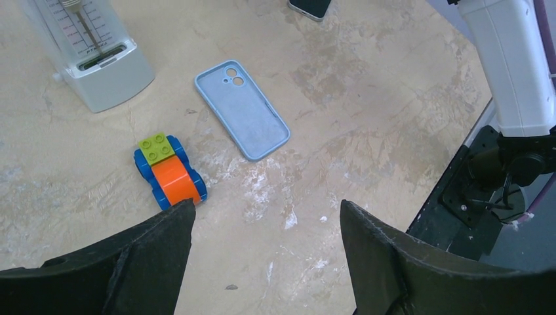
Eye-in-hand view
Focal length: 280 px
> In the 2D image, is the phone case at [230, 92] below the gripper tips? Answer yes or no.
No.
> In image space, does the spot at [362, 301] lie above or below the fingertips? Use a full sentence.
In the camera image, the spot at [362, 301] is below the fingertips.
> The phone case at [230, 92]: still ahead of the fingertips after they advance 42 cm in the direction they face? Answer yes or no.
no
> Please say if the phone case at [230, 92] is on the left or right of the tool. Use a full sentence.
Aligning the TCP with the phone case at [230, 92] requires a shift to the left.
